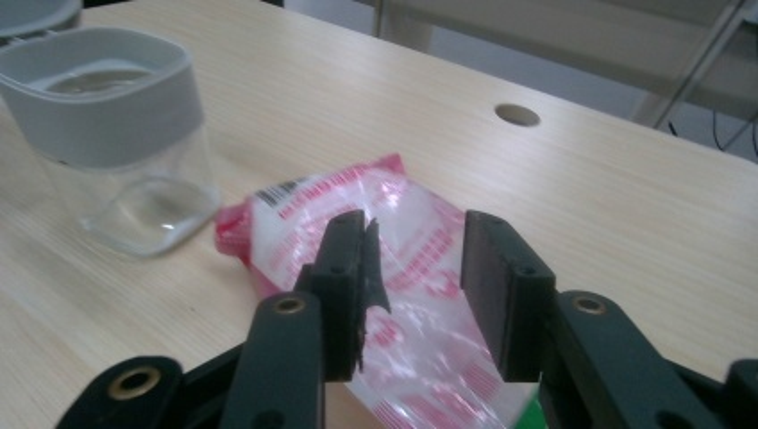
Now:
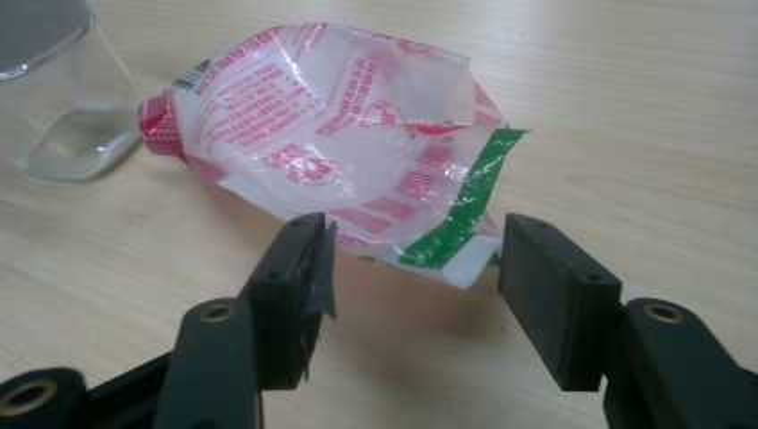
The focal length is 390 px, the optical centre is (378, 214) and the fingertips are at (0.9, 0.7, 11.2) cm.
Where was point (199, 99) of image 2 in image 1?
[282, 223]
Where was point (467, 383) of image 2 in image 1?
out of view
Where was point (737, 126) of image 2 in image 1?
out of view
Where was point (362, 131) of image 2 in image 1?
[428, 297]
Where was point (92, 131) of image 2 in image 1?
[163, 204]
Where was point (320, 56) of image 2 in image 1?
[400, 210]
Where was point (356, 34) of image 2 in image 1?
[439, 205]
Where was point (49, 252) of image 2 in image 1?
[96, 330]
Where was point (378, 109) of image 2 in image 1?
[445, 277]
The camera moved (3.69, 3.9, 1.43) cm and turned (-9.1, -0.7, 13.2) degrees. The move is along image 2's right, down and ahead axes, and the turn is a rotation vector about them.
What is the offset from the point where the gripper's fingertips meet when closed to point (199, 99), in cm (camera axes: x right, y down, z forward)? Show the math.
In image 1: (282, 223)
Lens distortion: small
Corrected for the turn = (282, 223) rotated by (9.1, 0.7, -13.2) degrees = (284, 183)
Disparity in x = 284 - 199 = 85 px
Pixels from centre = 284 - 378 = -94 px
Depth = (focal length * move right - pixels from centre * move ahead) / disparity = (390 * 3.69 - (-94) * 1.43) / 85 = (1439.1 - (-134.42)) / 85 = 1573.52 / 85 = 18.5 cm
Right of the camera = (x - centre x) * depth / focal length = (199 - 378) * 18.5 / 390 = -8.5 cm
Down from the camera = (y - centre y) * depth / focal length = (99 - 214) * 18.5 / 390 = -5.5 cm
From the fingertips = (right, down, depth) - fingertips = (-8.5, -5.5, 18.5) - (0.9, 0.7, 11.2) = (-9.4, -6.2, 7.3) cm
Between the fingers? no
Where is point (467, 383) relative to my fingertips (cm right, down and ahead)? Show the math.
In image 1: out of view, so can't triangulate
Depth by eye: about 14.4 cm
Right of the camera = (x - centre x) * depth / focal length = (467 - 378) * 14.4 / 390 = 3.3 cm
Down from the camera = (y - centre y) * depth / focal length = (383 - 214) * 14.4 / 390 = 6.2 cm
From the fingertips = (right, down, depth) - fingertips = (3.3, 6.2, 14.4) - (0.9, 0.7, 11.2) = (2.4, 5.5, 3.2) cm
Between the fingers? no
